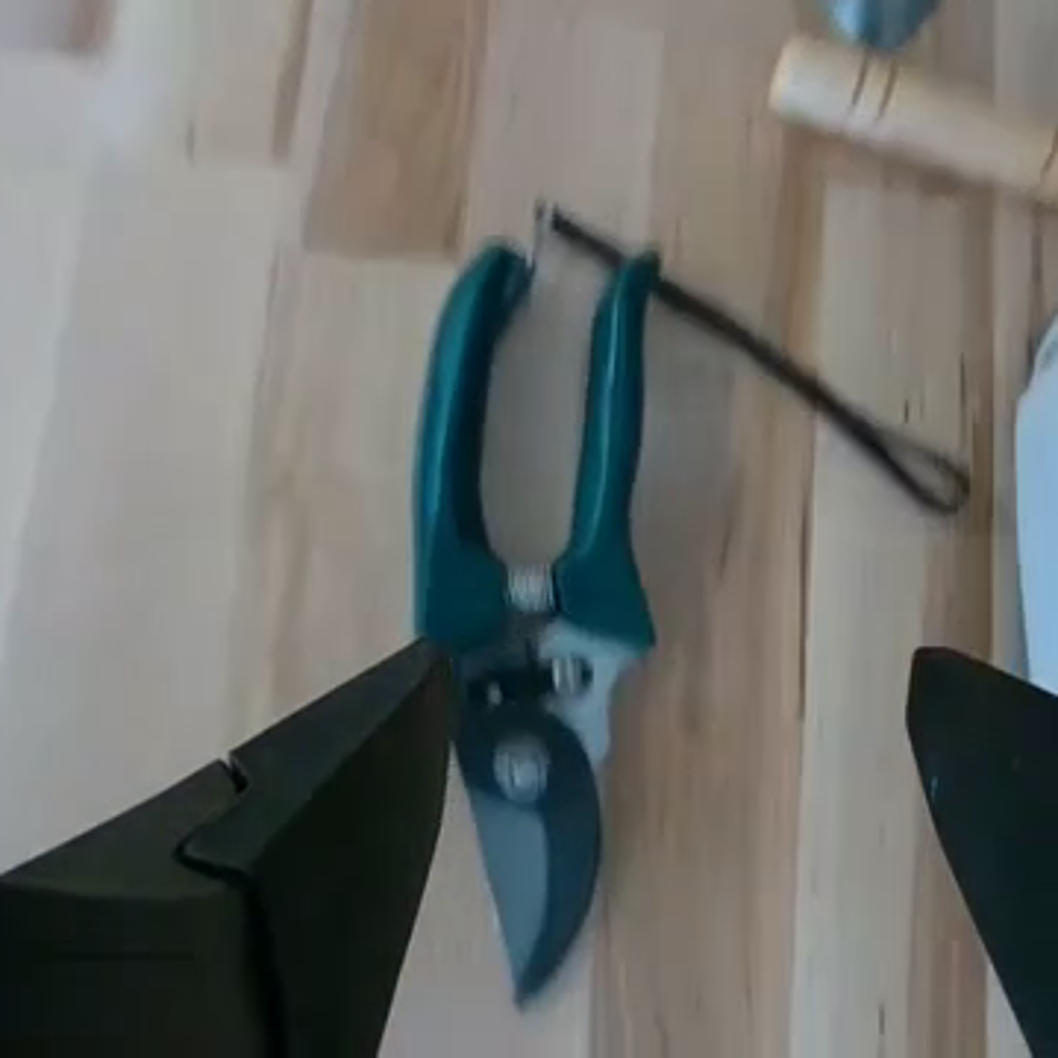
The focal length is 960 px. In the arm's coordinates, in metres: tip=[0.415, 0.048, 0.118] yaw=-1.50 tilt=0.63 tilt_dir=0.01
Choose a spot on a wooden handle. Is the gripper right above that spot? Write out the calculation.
Wooden handle: pixel (850, 92)
Going straight down, the gripper lands at: (625, 753)
Gap right in the image ≈ 0.054 m
Gap up in the image ≈ 0.155 m
Image right, in the arm's axes = (cos(yaw), sin(yaw)) = (cos(-1.50), sin(-1.50)) = (0.071, -0.997)
Image up, in the arm's axes = (-sin(yaw), cos(yaw)) = (0.997, 0.071)
Move = gap right · image right + gap up · image up = 0.054 · (0.071, -0.997) + 0.155 · (0.997, 0.071) = (0.158, -0.043) m
New position = tip + move = (0.415, 0.048) + (0.158, -0.043) = (0.573, 0.005) m
Length of the move = √(0.158² + (-0.043)²) = 0.164 m
Lined up (within 0.02 m)? 0.164 ≥ 0.02, so no
